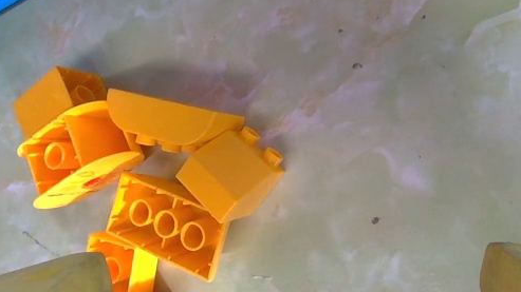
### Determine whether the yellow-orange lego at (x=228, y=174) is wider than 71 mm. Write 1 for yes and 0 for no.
0

